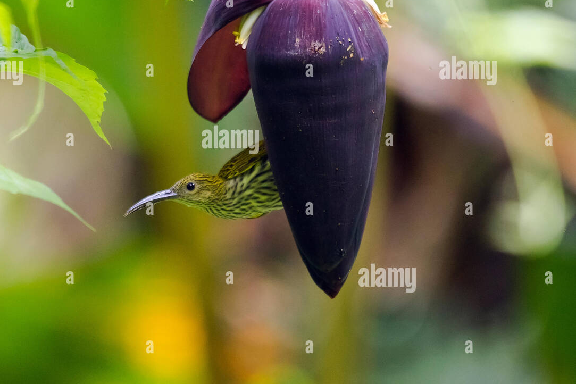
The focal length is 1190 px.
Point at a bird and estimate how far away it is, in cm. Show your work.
Pixel: (227, 188)
Endpoints: (124, 213), (274, 181)
Apparent size = sqrt((274 - 124)**2 + (213 - 181)**2) = 153 px
Real size ~ 10.6 cm
Depth = focal length * real size / apparent size = 1190 * 10.6 / 153 = 82.4 cm
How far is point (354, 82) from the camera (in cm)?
65.8
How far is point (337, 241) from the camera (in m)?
0.683
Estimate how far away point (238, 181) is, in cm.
83.2
